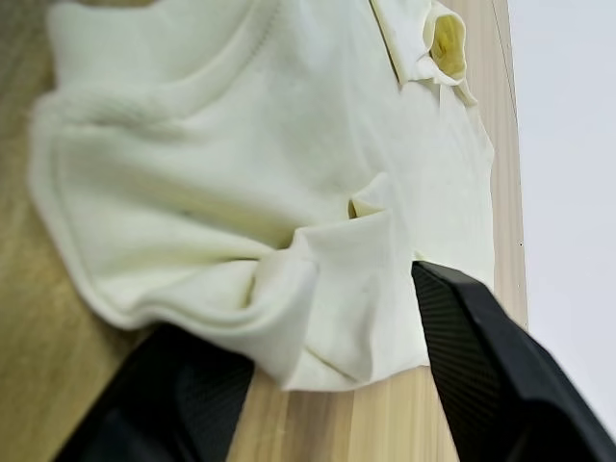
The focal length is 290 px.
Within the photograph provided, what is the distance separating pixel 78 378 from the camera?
3.10 inches

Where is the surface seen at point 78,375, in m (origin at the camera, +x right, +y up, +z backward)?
(-0.063, -0.035, -0.079)

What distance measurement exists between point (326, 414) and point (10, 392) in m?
0.109

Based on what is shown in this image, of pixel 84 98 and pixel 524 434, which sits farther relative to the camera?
pixel 84 98

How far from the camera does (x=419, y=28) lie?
0.770ft

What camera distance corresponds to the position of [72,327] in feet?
0.253

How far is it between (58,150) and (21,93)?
0.055 feet

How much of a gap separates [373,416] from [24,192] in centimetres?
16.7

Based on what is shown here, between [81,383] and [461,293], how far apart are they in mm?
102

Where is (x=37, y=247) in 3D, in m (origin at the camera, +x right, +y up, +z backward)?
(-0.071, 0.000, -0.075)

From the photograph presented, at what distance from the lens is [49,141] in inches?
3.28

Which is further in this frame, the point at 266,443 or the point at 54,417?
the point at 266,443

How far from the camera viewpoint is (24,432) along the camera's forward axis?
0.065 metres

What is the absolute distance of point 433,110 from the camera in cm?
26.0

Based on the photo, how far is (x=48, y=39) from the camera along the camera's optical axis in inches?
3.40

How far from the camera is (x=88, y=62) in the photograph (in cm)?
9.1

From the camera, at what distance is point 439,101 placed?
10.63 inches

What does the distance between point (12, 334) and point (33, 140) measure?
54mm

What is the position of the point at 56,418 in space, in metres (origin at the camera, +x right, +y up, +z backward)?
(-0.064, -0.043, -0.072)
